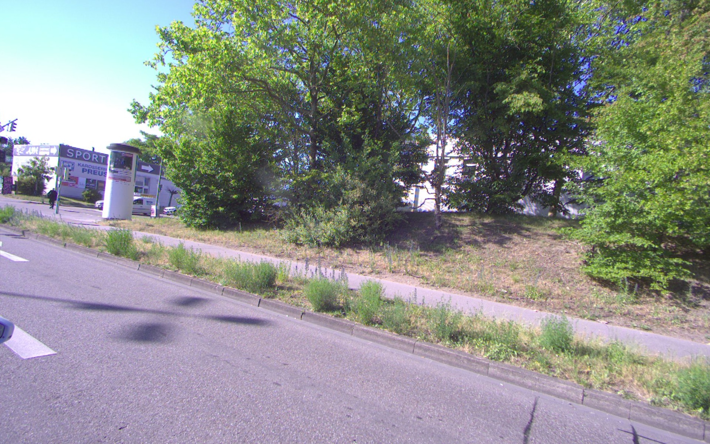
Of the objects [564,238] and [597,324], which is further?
[564,238]

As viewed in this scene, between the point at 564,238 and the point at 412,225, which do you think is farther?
the point at 412,225

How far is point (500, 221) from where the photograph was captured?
13.6 m

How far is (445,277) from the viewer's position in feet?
32.4

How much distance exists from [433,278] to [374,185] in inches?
231

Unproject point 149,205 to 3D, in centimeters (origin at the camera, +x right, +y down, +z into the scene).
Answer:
(-2126, -264, 3757)

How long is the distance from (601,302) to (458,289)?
3.13 meters

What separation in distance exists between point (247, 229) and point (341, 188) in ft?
16.6

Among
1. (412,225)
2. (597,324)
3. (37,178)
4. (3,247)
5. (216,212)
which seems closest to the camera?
(597,324)

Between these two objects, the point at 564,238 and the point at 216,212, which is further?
the point at 216,212

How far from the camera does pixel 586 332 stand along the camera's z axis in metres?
6.01

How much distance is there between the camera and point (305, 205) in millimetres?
13742

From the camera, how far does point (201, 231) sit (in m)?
16.0

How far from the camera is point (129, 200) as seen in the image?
20.1 m

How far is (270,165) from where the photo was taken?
13.6 meters

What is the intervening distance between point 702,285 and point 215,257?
12.2m

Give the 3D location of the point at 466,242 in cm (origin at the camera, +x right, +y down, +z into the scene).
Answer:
(363, 33, 1205)

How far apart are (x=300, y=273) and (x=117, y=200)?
1551cm

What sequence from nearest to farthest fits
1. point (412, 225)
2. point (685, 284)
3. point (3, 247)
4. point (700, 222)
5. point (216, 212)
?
point (700, 222), point (685, 284), point (3, 247), point (412, 225), point (216, 212)

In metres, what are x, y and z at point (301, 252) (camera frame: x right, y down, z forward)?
(-1.88, 0.68, 12.42)

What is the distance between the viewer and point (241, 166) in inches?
578

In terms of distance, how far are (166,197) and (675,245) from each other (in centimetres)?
5969

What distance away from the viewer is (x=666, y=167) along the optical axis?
7808mm
